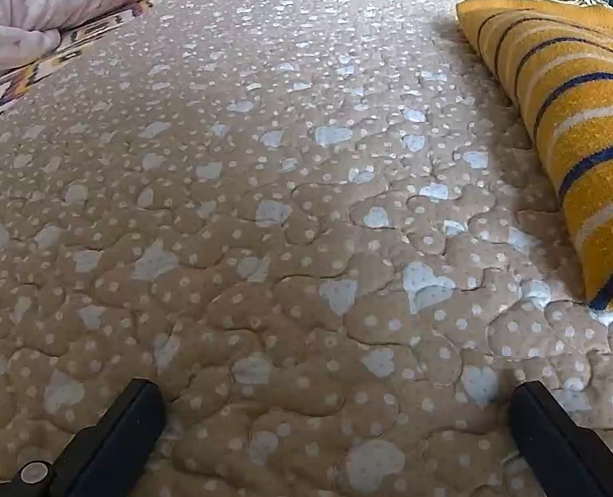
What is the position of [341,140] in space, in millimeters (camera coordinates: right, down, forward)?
(16, -51, 186)

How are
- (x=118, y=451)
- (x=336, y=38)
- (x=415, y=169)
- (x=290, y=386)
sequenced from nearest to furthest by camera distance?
(x=118, y=451) < (x=290, y=386) < (x=415, y=169) < (x=336, y=38)

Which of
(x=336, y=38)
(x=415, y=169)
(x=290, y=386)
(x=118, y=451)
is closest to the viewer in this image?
(x=118, y=451)

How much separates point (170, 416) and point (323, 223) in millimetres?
85

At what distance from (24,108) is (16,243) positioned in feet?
0.55

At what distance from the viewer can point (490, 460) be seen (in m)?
0.09

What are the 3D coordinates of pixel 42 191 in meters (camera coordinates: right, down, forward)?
(-0.131, -0.029, 0.171)

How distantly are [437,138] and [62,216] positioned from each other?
178 mm

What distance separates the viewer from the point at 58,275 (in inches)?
5.30

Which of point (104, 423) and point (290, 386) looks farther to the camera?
point (290, 386)

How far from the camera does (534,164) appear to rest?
6.79 inches

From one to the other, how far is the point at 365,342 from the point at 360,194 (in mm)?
66

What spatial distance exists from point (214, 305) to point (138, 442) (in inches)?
1.99

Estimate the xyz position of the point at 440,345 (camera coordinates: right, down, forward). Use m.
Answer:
(0.039, 0.028, 0.113)

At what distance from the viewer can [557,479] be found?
67 millimetres

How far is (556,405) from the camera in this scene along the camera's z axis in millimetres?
80

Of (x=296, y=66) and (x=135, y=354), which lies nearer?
(x=135, y=354)

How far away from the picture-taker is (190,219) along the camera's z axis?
0.498 ft

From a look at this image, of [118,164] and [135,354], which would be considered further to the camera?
[118,164]

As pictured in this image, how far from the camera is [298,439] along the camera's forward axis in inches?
3.77

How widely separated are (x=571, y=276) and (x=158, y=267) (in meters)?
0.15

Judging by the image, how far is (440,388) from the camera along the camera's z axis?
0.339 ft

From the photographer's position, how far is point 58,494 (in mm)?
57
